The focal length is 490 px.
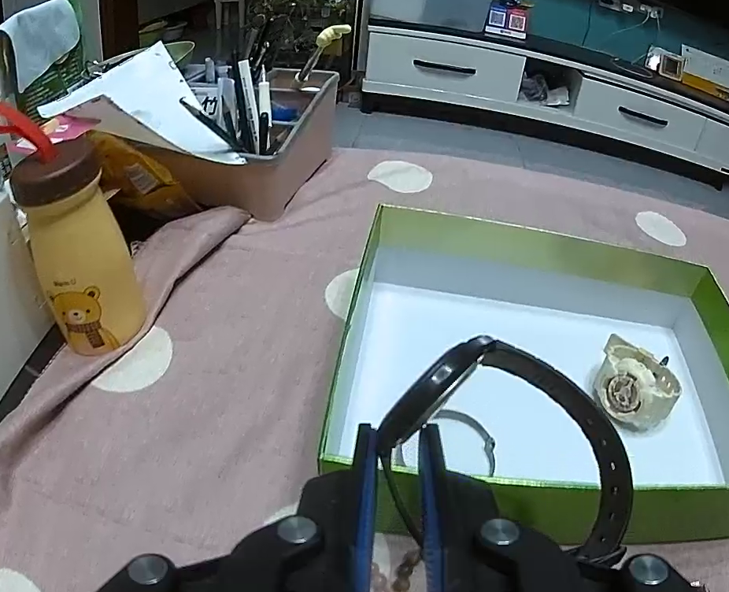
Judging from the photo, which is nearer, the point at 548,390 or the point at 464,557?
the point at 464,557

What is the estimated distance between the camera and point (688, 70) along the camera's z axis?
168.7cm

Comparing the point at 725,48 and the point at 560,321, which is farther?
the point at 725,48

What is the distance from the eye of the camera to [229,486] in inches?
9.80

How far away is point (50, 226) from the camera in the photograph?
0.817ft

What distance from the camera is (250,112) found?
43.0cm

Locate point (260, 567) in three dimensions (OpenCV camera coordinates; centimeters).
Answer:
(-1.7, 4.2, 6.6)

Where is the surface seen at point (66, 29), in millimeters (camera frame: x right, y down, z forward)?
(-347, -307, 416)

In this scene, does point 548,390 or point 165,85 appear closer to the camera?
point 548,390

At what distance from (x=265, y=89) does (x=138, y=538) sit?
1.287 ft

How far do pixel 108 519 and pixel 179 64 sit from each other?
1.492 feet

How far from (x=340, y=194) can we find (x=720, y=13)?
221.0 centimetres

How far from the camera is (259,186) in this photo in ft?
1.40

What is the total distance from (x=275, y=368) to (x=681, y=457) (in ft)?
0.95

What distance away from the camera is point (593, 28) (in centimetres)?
172.4

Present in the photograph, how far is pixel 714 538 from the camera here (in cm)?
22.0

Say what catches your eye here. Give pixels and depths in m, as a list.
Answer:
- black wristwatch [552,390]: 0.118 m
- stationery tray [270,160]: 0.407 m
- pink polka-dot tablecloth [253,318]: 0.351 m
- bear-print bottle [80,257]: 0.268 m

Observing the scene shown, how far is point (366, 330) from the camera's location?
34.5 centimetres
